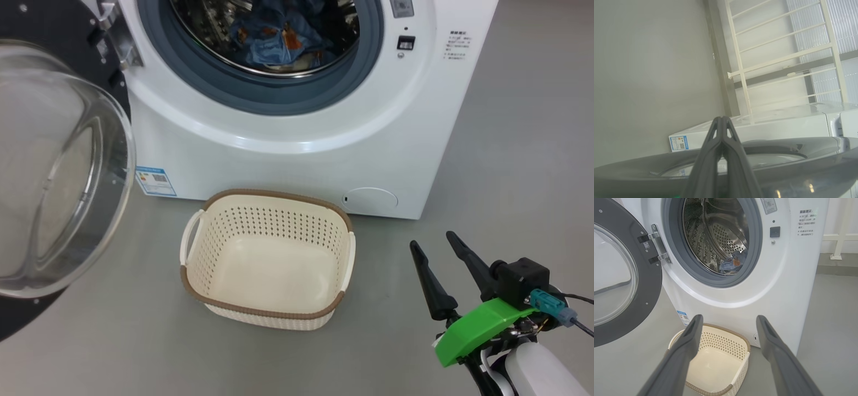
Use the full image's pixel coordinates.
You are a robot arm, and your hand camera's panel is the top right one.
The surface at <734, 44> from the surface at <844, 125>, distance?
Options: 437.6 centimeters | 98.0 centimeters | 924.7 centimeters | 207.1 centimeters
98.0 centimeters
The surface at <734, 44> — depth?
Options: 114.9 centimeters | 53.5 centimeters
114.9 centimeters
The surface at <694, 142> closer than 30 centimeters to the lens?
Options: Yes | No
No
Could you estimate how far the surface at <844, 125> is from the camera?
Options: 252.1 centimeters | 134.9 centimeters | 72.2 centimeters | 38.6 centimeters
38.6 centimeters
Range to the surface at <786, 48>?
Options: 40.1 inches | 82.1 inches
40.1 inches
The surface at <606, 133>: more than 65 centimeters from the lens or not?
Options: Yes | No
No
